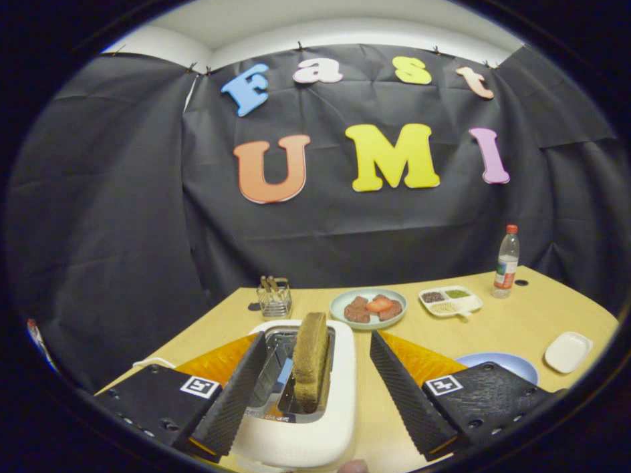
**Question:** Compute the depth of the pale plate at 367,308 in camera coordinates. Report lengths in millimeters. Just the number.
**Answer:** 521

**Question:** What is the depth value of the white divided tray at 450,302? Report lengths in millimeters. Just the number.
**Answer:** 465

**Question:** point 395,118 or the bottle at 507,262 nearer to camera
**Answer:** bottle at 507,262

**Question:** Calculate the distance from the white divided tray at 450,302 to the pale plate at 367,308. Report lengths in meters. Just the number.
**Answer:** 0.231

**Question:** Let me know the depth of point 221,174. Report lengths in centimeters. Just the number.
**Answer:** 80.9

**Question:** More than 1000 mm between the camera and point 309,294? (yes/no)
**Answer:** No

